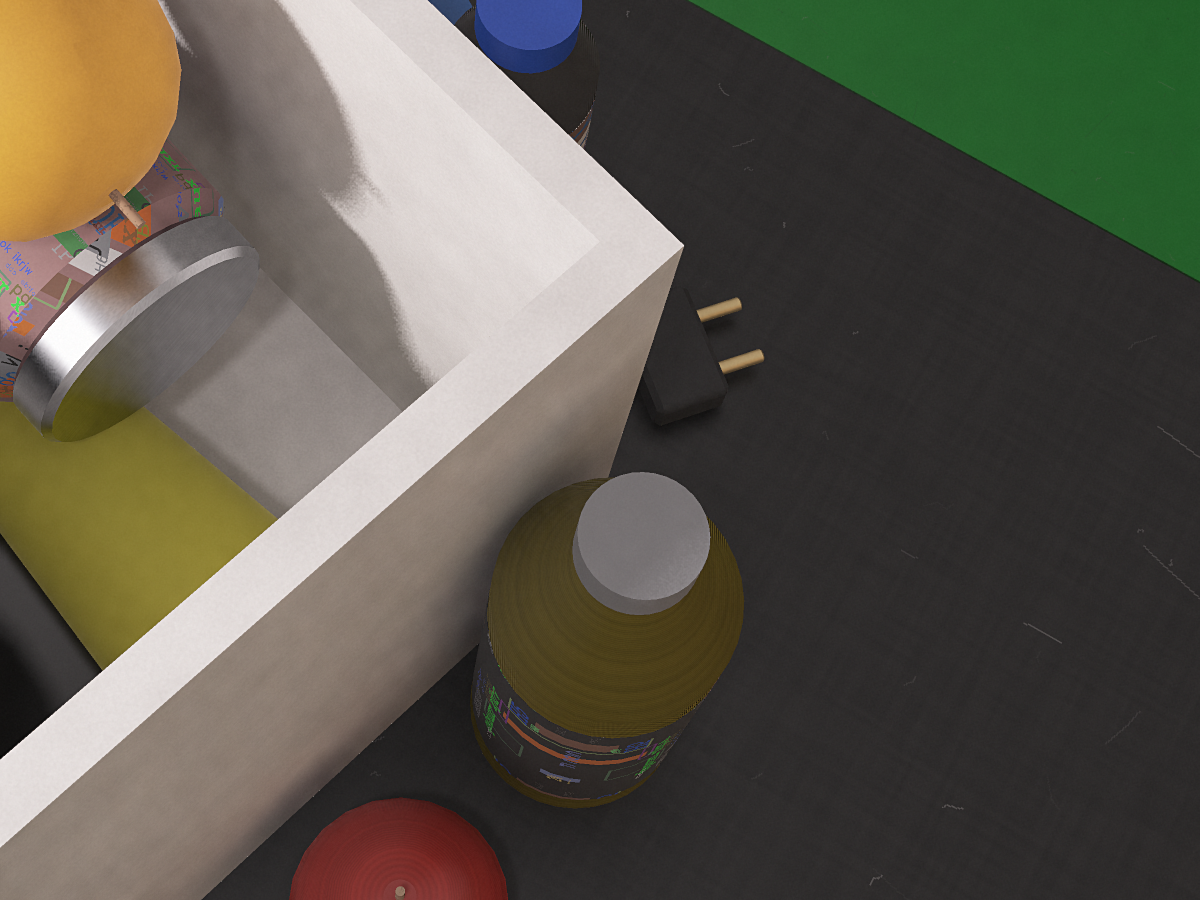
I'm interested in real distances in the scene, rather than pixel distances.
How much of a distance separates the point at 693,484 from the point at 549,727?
0.490 feet

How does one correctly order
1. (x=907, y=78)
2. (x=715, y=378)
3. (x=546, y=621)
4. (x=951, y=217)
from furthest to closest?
(x=907, y=78), (x=951, y=217), (x=715, y=378), (x=546, y=621)

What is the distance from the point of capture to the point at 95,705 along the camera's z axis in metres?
0.395

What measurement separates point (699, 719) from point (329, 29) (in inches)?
10.07

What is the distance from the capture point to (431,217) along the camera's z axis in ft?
1.665

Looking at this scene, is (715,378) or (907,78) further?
(907,78)

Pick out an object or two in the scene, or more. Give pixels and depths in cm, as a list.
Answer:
- bottle (602,637): 48.5 cm

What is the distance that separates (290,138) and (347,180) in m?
0.024

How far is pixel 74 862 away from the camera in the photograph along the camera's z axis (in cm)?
44.0

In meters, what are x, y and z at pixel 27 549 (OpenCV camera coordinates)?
(-0.158, 0.027, 0.572)

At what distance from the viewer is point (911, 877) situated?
62.2 cm

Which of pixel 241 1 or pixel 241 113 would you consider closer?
pixel 241 1

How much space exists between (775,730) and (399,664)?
0.135 m

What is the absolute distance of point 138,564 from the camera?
0.556 metres

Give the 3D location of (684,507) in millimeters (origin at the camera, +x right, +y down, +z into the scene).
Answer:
(19, 13, 468)

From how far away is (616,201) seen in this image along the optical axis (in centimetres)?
44.2

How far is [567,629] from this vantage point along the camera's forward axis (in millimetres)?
488

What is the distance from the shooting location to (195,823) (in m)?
0.508
